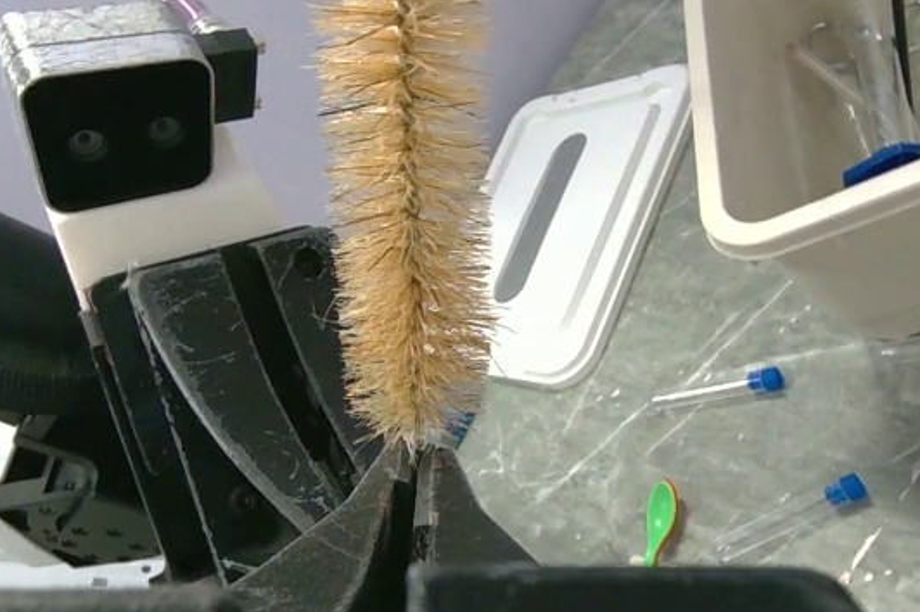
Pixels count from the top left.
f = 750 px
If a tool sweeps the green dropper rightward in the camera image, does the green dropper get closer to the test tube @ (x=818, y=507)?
yes
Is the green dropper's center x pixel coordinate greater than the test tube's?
no
